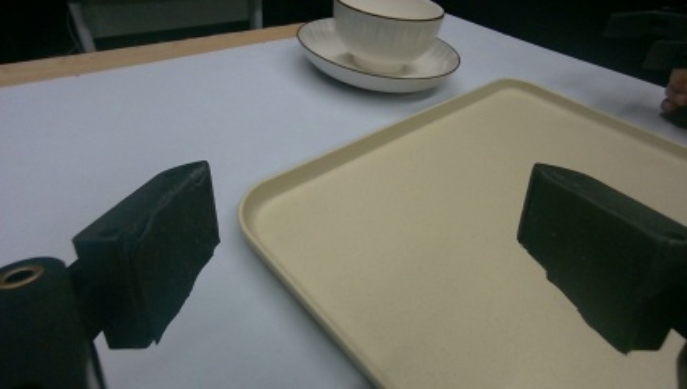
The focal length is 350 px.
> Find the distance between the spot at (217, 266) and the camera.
Approx. 18.5 cm.
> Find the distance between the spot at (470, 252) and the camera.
Approx. 21.2 cm.
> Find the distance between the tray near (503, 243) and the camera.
Approx. 22.1 cm.
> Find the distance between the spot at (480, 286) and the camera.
Approx. 19.4 cm.
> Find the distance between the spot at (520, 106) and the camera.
Approx. 38.2 cm.
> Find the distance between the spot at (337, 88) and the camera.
Approx. 36.4 cm.
